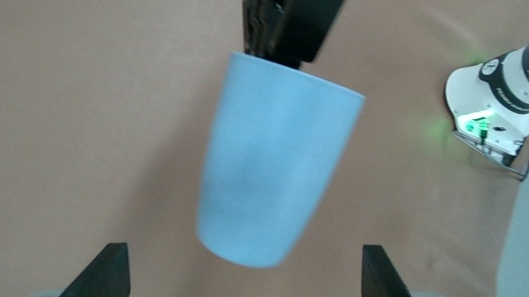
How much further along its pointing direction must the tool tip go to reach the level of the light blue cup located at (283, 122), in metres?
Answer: 0.042
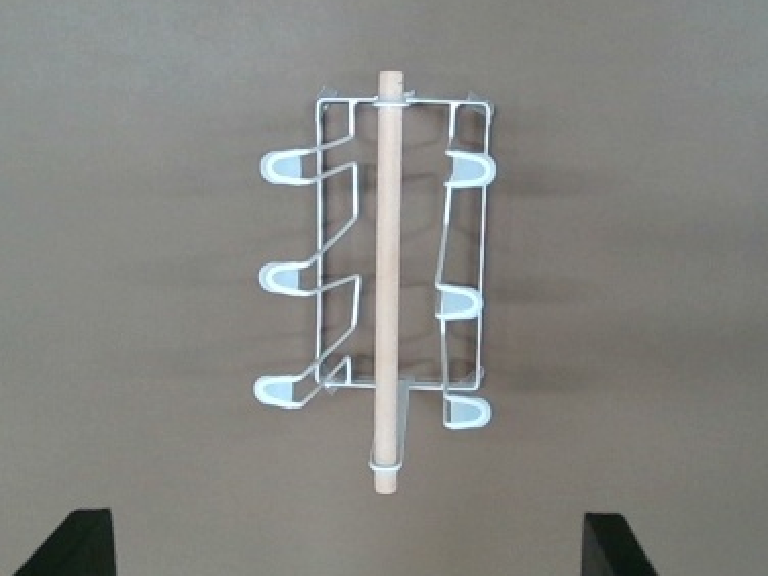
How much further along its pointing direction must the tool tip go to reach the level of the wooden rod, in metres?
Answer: 0.282
